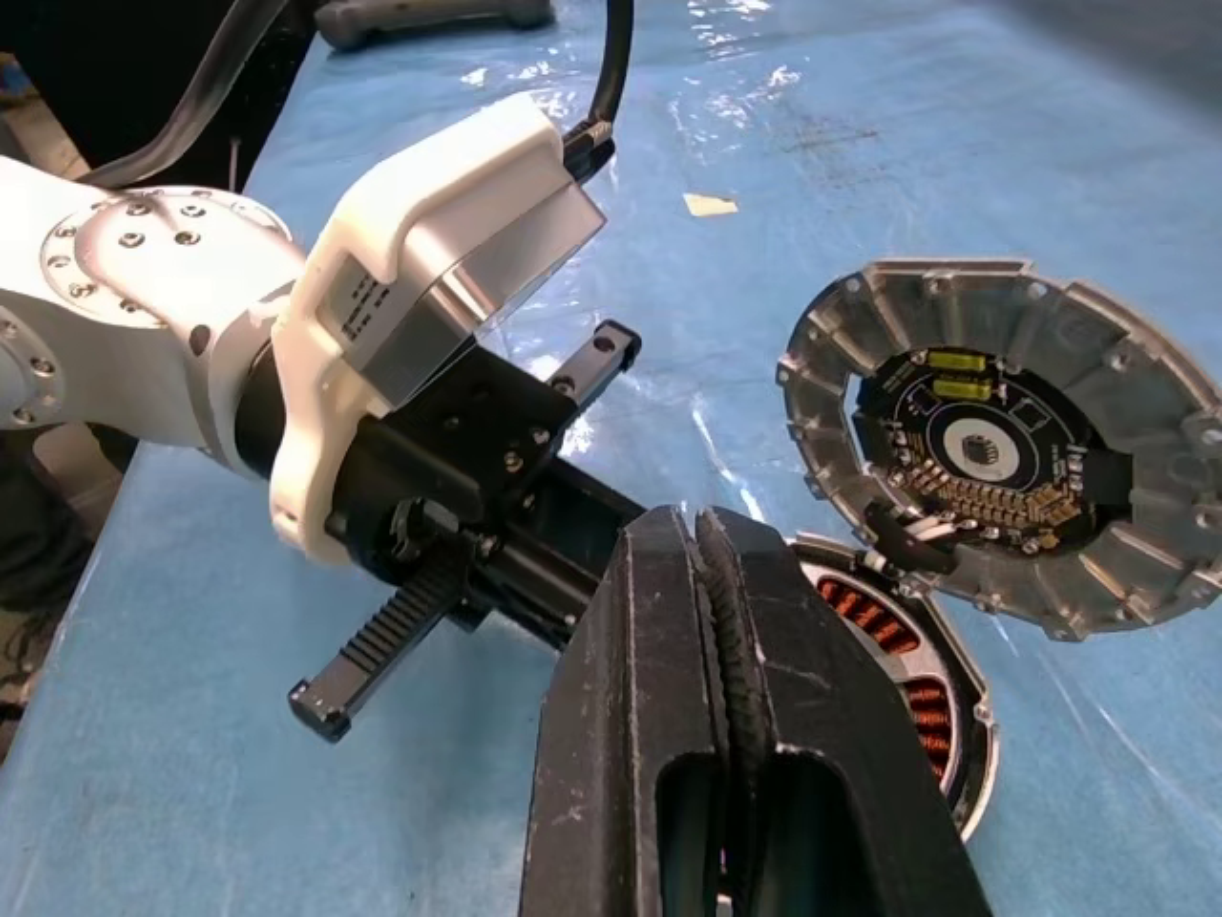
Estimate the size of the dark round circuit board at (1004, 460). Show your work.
Real size ≈ 4.9 cm
Edges: (874, 374), (1103, 527)
Size in the image = √((1103 - 874)² + (527 - 374)²) = 275 px
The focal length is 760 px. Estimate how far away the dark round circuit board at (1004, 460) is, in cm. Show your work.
Distance = focal length · real size / size in the image = 760 · 4.9 / 275 = 13.5 cm
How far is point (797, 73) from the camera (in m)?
0.49
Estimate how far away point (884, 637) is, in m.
0.18
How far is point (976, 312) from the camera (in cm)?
12.5
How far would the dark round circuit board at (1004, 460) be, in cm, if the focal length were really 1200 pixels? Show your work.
Distance = focal length · real size / size in the image = 1200 · 4.9 / 275 = 21.4 cm
